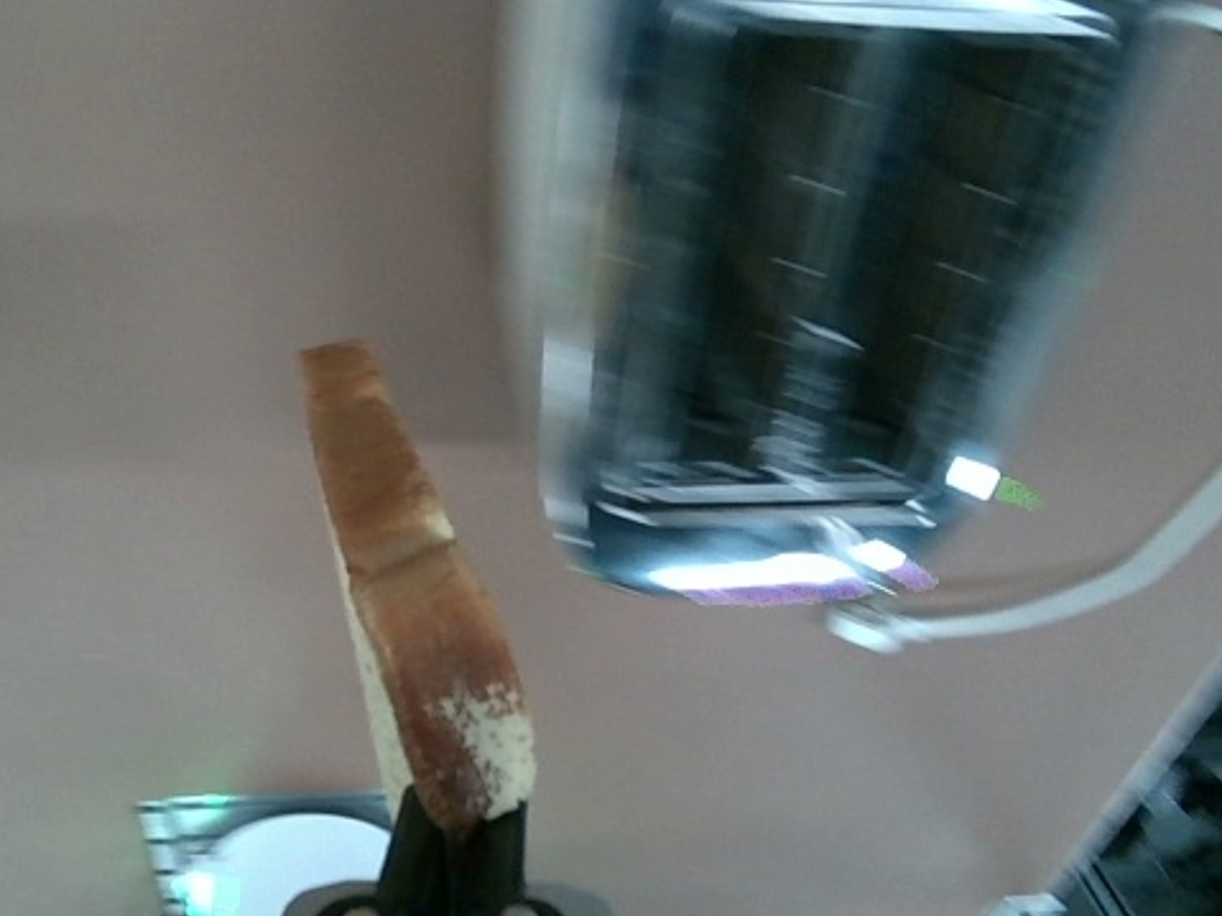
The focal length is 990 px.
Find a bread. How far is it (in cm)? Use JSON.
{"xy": [452, 725], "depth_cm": 14.0}
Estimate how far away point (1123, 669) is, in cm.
70.2
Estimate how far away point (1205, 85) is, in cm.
44.4
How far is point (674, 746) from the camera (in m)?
0.696
